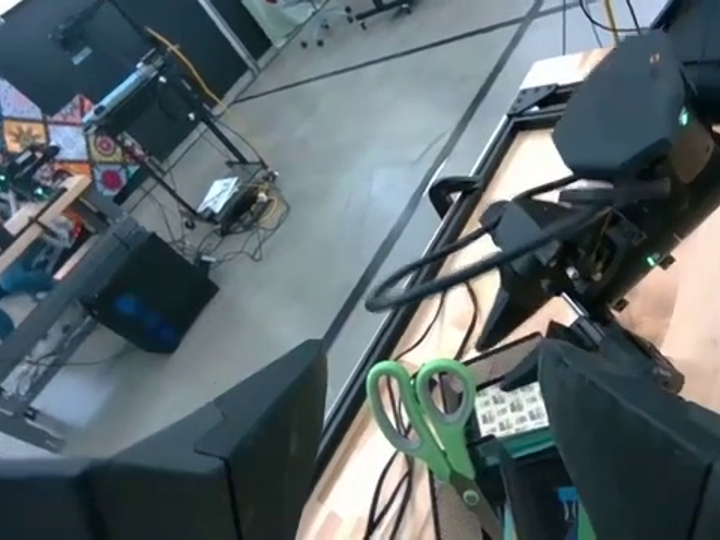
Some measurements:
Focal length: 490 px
The distance separating the green-handled scissors located at x=422, y=413 from the fingertips is ten inches.
